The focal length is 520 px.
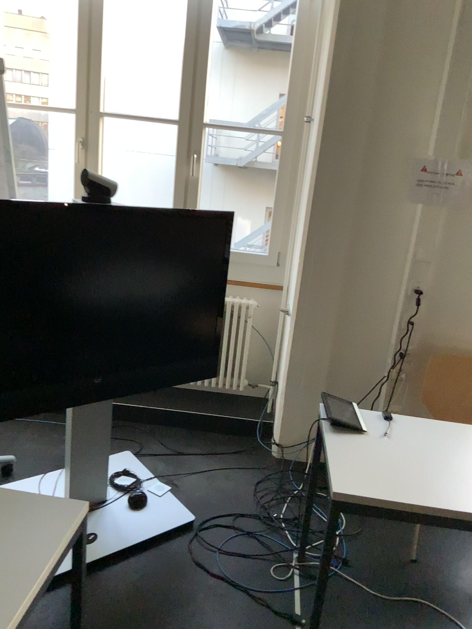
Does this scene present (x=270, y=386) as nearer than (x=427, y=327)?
No

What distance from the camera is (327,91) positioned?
8.43 feet

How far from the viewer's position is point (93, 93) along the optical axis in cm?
310

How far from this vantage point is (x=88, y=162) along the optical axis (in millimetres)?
3207

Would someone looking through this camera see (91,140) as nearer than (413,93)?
No

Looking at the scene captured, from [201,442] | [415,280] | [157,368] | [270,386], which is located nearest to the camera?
[157,368]

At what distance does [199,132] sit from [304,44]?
0.78 m

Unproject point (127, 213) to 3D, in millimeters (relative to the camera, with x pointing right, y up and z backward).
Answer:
(-433, 379, -2109)

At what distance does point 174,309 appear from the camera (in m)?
2.38

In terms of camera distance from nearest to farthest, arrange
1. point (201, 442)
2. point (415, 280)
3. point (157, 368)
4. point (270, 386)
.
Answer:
point (157, 368) → point (415, 280) → point (201, 442) → point (270, 386)

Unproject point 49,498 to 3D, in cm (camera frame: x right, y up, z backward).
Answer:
(-48, -49, -134)

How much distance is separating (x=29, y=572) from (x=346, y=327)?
2.07 meters

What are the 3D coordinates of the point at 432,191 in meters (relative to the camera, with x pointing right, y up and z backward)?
(0.97, 0.57, -2.55)

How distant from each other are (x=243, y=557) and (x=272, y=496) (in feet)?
1.58

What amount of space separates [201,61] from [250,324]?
1.59 meters

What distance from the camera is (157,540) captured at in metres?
2.25

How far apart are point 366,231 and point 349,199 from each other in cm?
19

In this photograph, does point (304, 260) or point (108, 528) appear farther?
point (304, 260)

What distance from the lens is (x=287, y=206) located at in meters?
3.15

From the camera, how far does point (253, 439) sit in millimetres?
3172

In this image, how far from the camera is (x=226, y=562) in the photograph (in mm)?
2180

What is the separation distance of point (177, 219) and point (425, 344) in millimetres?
1501

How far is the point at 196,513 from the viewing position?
97.5 inches
